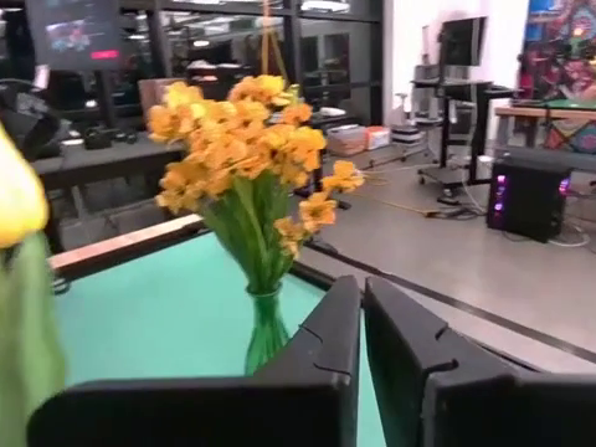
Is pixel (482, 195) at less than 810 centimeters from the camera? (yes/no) yes
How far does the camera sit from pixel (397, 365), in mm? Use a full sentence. From the lens, pixel (397, 365) is about 72 millimeters away.
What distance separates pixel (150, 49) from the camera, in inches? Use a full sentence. The z-distance from the camera to pixel (150, 49) is 136.6 inches.
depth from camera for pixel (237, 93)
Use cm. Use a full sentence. The depth of pixel (237, 93) is 34.5 centimeters.
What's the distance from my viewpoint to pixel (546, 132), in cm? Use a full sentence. Looking through the camera, pixel (546, 132) is about 318.3 centimeters away.
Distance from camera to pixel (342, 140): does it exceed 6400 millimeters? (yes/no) no
